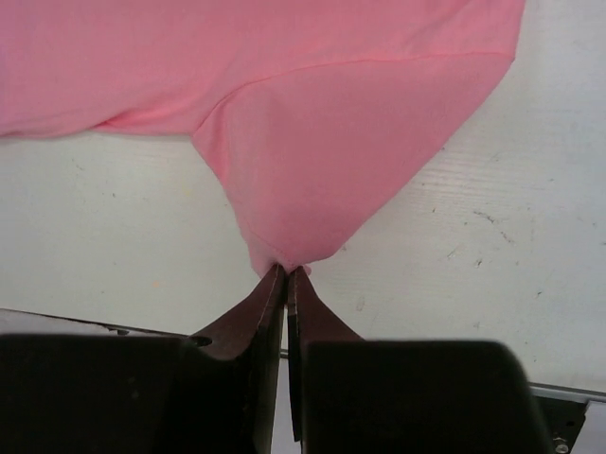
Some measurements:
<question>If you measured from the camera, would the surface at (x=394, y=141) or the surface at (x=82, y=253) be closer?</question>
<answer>The surface at (x=394, y=141)</answer>
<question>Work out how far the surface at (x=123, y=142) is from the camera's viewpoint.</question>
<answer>28.1 centimetres</answer>
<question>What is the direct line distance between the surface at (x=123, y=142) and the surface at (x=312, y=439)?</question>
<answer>29.9 centimetres</answer>
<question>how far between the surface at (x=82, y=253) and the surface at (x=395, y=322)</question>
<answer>28.0 centimetres</answer>
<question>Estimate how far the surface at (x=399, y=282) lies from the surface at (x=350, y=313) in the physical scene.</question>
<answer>4.9 centimetres</answer>
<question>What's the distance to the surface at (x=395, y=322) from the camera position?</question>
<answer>30.6 centimetres</answer>
